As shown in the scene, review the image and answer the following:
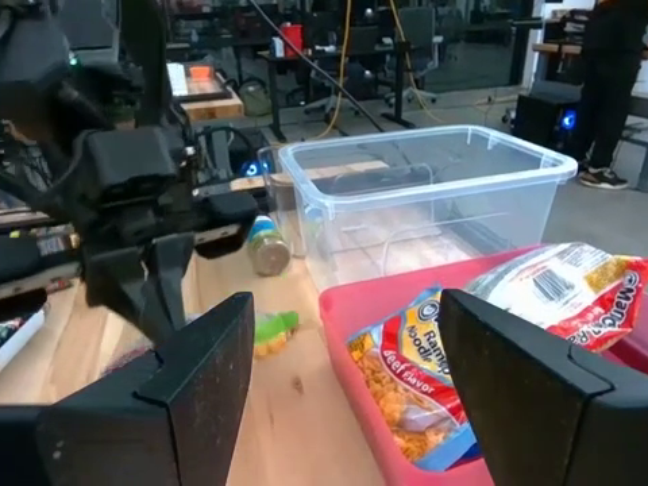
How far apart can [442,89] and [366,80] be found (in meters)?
0.99

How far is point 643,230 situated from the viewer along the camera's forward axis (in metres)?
2.26

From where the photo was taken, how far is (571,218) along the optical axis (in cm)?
241.5

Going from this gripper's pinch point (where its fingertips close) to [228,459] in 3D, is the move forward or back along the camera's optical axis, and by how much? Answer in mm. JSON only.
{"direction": "back", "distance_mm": 20}

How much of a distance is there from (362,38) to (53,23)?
4.02 metres

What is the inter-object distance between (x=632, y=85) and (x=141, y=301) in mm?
3106

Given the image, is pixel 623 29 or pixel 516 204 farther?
pixel 623 29

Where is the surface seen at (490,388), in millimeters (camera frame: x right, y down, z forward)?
(33, 29, 90)

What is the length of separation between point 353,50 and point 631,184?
240.0cm

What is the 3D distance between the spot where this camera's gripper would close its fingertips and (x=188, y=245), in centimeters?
22.1

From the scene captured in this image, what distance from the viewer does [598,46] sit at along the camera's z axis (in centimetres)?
252.3

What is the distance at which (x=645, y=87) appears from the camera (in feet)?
9.03

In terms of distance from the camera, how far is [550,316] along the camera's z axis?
0.962 feet

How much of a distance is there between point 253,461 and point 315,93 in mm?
4306

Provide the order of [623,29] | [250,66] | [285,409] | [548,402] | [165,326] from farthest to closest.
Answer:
1. [250,66]
2. [623,29]
3. [285,409]
4. [165,326]
5. [548,402]

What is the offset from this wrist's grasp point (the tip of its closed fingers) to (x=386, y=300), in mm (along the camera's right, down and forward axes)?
(47, 33, 287)

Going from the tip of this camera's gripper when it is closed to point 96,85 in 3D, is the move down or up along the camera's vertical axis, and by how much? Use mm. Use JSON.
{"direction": "up", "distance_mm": 121}

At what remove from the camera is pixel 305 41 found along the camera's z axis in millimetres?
3878

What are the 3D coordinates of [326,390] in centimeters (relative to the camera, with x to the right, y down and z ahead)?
(0.2, 12.3, 36.9)

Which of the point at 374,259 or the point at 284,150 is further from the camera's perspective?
the point at 284,150

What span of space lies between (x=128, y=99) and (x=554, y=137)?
3172 mm

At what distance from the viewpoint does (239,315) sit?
0.302 ft

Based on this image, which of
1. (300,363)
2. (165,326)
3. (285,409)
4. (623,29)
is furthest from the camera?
(623,29)

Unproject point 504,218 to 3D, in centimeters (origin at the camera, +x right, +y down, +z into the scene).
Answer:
(16.6, -2.3, 41.2)

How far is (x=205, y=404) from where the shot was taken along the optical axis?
0.07m

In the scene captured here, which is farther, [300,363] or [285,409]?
[300,363]

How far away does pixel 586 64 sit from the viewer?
262.8 cm
